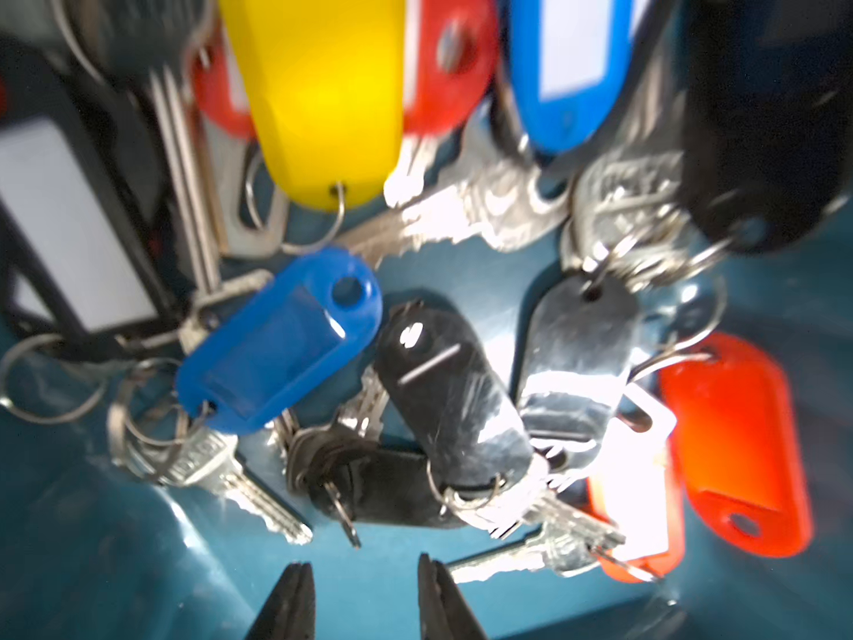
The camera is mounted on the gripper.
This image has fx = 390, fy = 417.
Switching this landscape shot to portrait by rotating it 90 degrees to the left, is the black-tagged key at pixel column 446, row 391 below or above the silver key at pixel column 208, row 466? Above.
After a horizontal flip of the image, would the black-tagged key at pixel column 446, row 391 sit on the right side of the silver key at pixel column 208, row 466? No.
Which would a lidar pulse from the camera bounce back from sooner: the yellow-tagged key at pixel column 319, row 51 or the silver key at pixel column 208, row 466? The yellow-tagged key.
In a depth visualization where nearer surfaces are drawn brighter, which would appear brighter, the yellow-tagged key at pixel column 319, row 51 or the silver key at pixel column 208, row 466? The yellow-tagged key.
